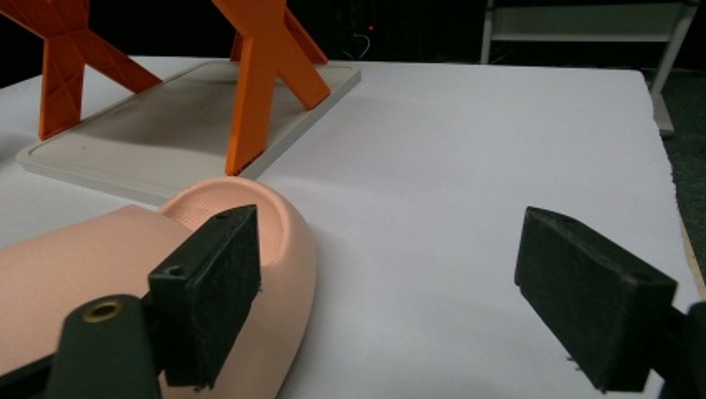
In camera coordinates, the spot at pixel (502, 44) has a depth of 194.5 centimetres.
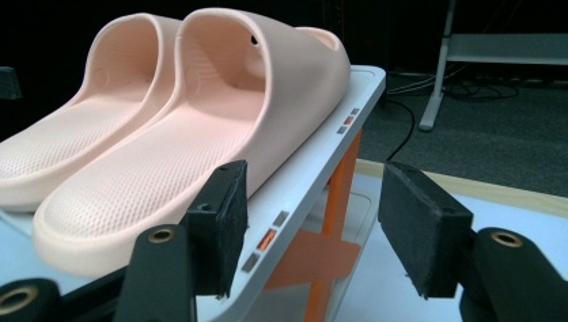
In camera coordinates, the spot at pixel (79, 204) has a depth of 12.7 centimetres.
